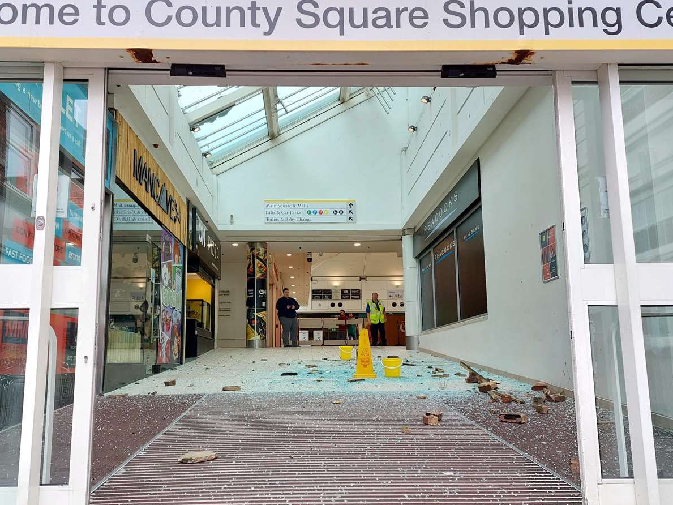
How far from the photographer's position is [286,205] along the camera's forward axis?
1332 cm

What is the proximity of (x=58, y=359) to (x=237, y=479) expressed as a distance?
113 cm

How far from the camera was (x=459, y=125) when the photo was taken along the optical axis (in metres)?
8.16

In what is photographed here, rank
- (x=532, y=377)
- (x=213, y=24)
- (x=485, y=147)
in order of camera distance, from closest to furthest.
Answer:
(x=213, y=24) → (x=532, y=377) → (x=485, y=147)

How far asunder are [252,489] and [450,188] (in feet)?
26.7

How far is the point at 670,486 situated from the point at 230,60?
109 inches

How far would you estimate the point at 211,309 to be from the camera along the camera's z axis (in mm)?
14926

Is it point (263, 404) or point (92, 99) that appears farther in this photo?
point (263, 404)

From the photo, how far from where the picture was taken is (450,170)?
29.7ft

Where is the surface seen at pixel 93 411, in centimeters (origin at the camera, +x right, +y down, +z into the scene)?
(-110, 72, 219)

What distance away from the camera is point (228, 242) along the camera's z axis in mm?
14773

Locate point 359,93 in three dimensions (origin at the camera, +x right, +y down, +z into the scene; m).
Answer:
(0.60, -4.20, 13.50)

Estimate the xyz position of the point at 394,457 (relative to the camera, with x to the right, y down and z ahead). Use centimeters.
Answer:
(35, 126, 305)

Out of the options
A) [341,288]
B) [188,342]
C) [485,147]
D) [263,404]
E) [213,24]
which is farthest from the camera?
[341,288]

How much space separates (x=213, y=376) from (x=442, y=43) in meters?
6.17

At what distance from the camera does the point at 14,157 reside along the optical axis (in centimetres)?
241

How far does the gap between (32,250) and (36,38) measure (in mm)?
924

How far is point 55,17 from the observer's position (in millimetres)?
2181

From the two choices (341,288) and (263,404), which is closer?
(263,404)

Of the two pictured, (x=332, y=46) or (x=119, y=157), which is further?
(x=119, y=157)

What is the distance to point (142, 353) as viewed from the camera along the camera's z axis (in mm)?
6886

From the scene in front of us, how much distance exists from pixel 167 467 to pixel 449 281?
7.93 m

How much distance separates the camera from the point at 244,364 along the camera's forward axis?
9.25 meters
